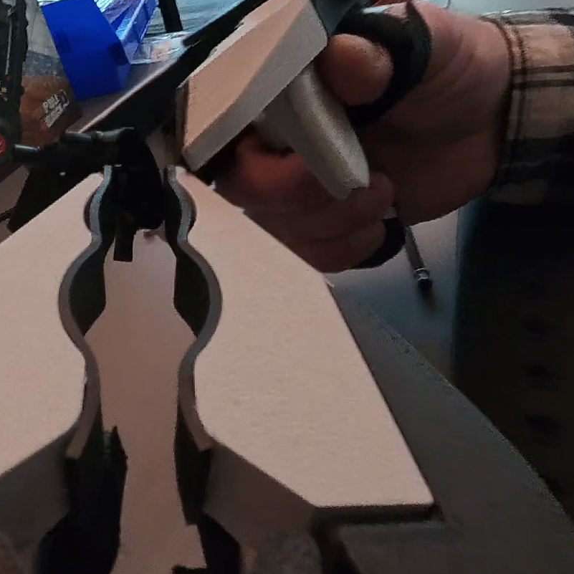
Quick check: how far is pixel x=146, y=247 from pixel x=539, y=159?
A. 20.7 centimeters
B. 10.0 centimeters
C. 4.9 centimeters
A.
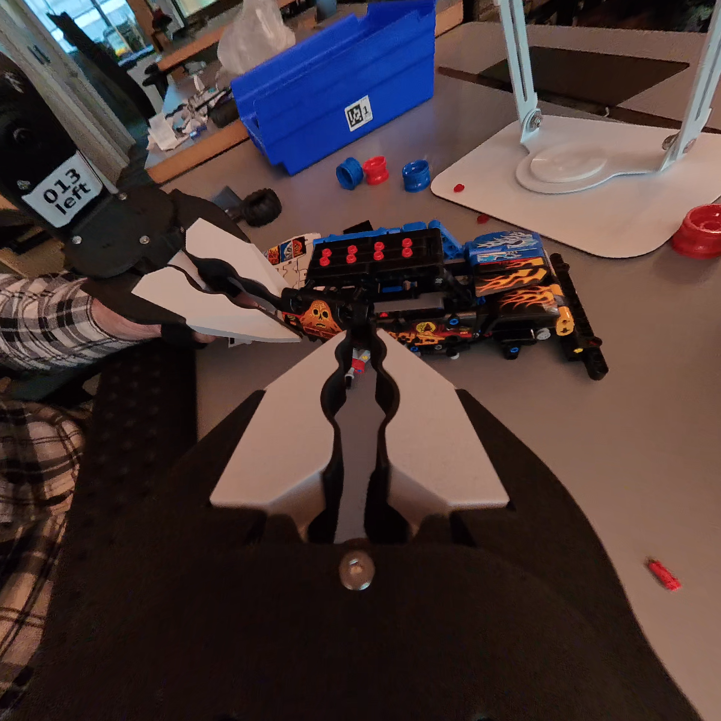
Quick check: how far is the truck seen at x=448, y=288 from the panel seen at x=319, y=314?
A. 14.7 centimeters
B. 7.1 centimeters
B.
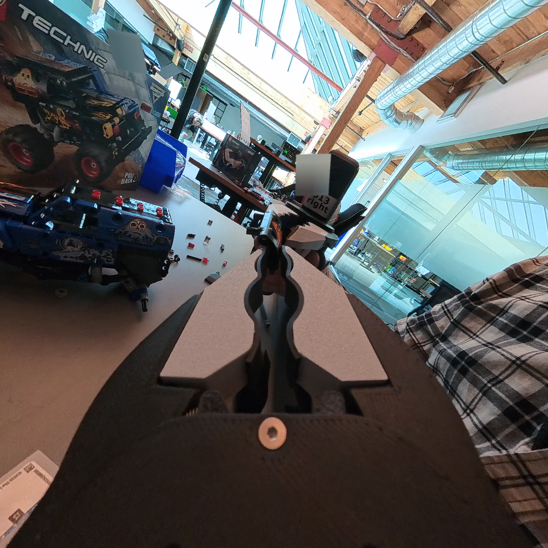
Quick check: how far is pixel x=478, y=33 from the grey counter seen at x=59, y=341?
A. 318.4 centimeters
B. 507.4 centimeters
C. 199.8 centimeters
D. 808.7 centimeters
A.
